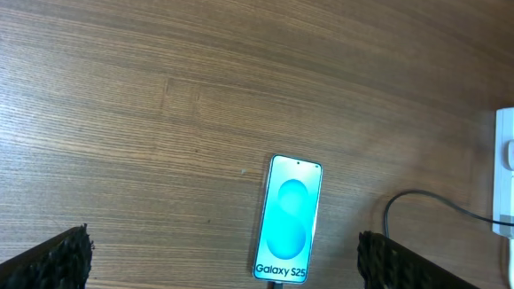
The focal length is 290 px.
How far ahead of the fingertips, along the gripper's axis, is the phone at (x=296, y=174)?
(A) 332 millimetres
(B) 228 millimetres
(B)
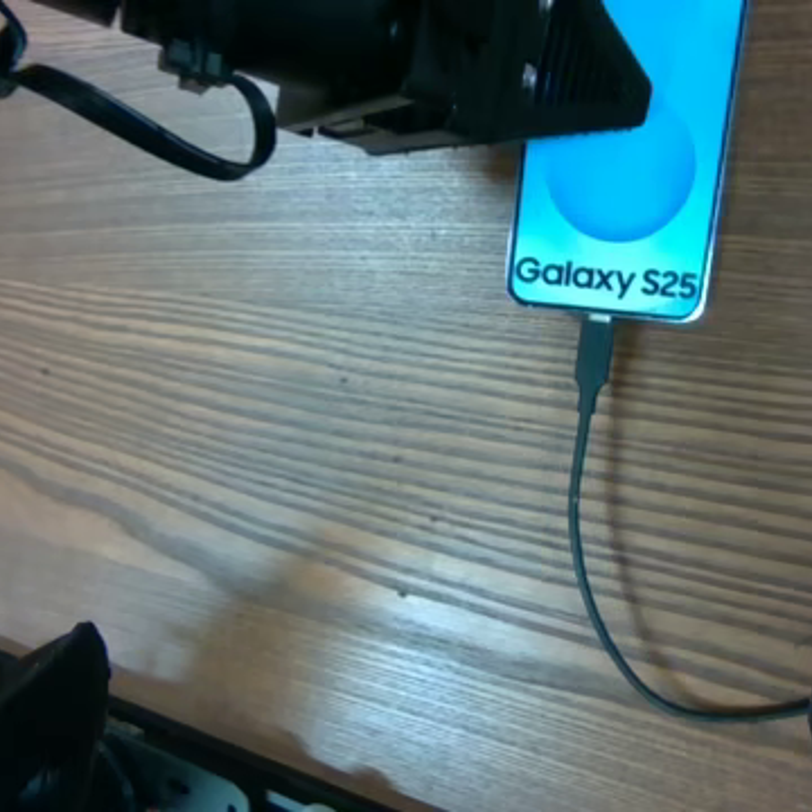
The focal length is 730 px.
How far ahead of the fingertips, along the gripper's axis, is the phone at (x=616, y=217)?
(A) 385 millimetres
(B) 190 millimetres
(B)
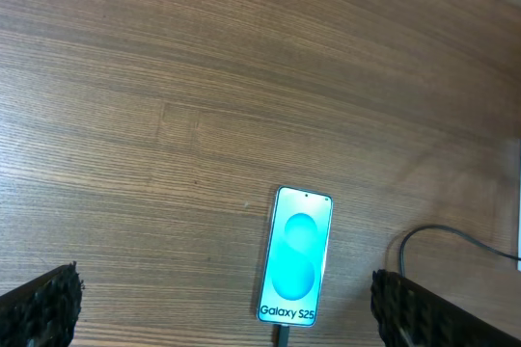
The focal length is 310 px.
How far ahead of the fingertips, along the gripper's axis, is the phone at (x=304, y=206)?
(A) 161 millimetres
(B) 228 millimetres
(B)
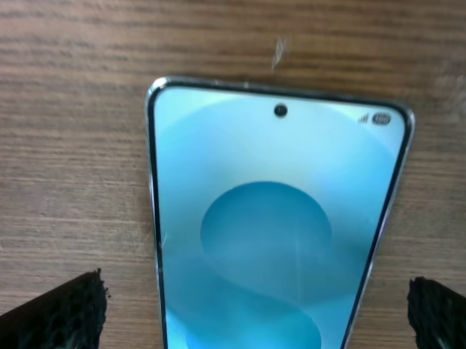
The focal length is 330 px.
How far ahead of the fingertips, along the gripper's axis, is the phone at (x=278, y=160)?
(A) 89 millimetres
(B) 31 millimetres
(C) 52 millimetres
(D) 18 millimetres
(D)
